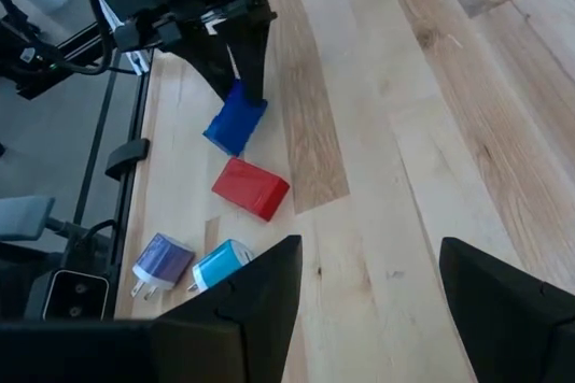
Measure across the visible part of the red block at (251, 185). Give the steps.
Real size ~ 3.3 cm
Opposite edges: (241, 206), (260, 168)
Size in the image = sqrt((260 - 241)**2 + (206 - 168)**2) = 42 px
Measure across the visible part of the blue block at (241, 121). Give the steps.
Real size ~ 3.3 cm
Opposite edges: (221, 109), (254, 129)
Size in the image = sqrt((254 - 221)**2 + (129 - 109)**2) = 39 px
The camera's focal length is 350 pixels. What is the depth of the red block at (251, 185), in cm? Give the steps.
Depth = focal length * real size / size in the image = 350 * 3.3 / 42 = 27.5 cm
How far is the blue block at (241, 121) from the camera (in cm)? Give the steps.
Depth = focal length * real size / size in the image = 350 * 3.3 / 39 = 29.6 cm
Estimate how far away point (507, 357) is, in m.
0.071
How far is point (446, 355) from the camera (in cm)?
18.9
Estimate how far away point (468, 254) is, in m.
0.091
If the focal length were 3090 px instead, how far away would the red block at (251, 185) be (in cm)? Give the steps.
Depth = focal length * real size / size in the image = 3090 * 3.3 / 42 = 242.8 cm
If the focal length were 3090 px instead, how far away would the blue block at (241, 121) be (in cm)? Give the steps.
Depth = focal length * real size / size in the image = 3090 * 3.3 / 39 = 261.5 cm
